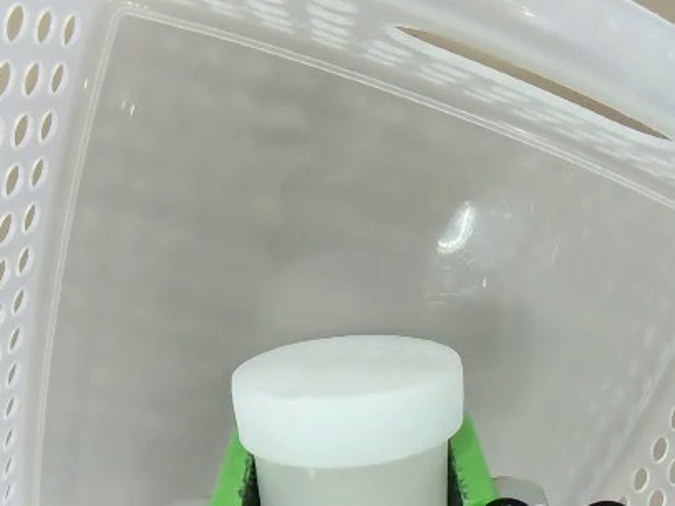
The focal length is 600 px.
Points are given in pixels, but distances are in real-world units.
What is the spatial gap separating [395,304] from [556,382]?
0.055 meters

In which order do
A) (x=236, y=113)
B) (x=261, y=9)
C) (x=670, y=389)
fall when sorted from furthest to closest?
(x=670, y=389)
(x=236, y=113)
(x=261, y=9)

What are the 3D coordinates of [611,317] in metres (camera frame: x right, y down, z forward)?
(0.079, 0.018, 0.160)

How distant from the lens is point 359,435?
11.3 cm

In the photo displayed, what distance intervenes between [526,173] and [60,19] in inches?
4.64

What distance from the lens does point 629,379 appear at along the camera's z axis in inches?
6.54

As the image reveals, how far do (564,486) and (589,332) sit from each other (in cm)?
5.7

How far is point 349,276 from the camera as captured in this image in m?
0.156

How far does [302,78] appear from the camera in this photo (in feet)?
0.465

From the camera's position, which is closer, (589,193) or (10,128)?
(10,128)

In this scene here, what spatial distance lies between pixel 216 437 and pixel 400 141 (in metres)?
0.100

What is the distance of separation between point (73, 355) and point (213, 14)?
0.342 feet

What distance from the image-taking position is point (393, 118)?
0.144 metres

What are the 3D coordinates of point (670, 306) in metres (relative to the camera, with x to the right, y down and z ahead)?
(0.099, 0.015, 0.159)

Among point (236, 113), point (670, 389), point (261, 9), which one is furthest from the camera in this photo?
point (670, 389)

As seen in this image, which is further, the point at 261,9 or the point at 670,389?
the point at 670,389

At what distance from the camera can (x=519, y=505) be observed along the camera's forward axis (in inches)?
4.05

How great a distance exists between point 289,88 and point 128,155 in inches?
1.75

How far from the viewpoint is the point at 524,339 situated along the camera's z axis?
161 millimetres

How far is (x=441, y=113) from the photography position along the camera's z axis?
0.144 metres

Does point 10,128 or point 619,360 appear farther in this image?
point 619,360

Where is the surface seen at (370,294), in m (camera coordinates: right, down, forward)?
(0.009, 0.011, 0.158)

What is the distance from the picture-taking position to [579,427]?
17.1 centimetres
